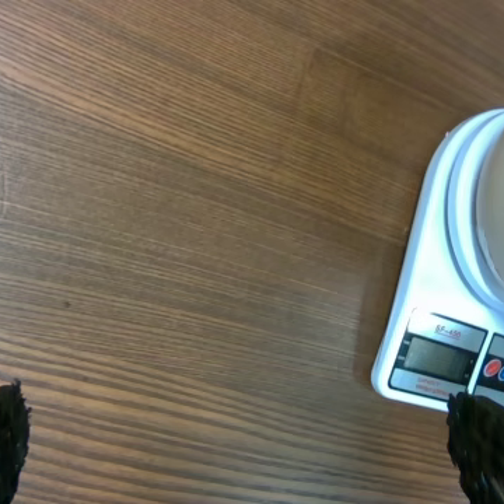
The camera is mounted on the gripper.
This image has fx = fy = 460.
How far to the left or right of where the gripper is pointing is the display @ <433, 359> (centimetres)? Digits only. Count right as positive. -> 12.2
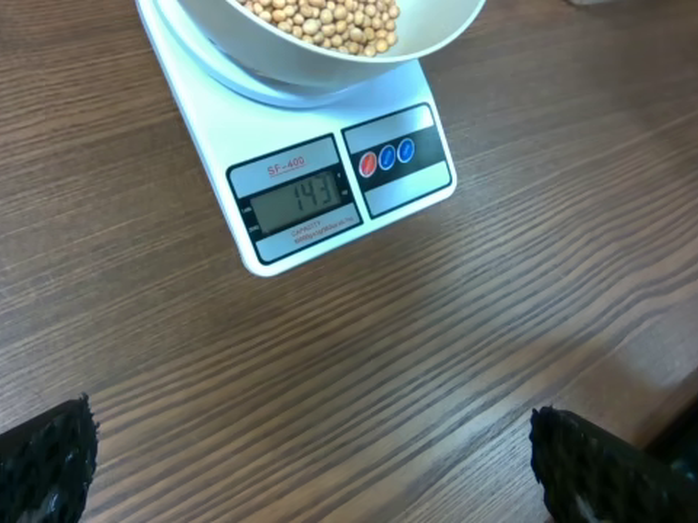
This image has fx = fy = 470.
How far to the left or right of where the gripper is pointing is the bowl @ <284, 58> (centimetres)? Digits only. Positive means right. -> -1.6
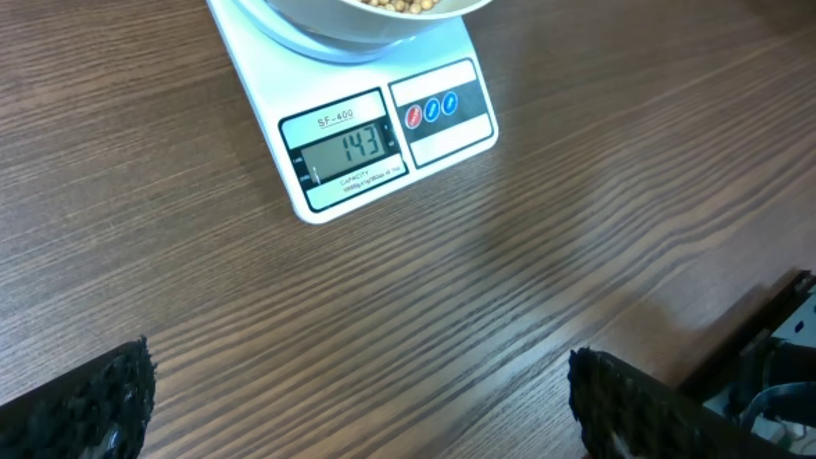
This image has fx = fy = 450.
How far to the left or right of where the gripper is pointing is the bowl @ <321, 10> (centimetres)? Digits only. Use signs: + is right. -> -2.1
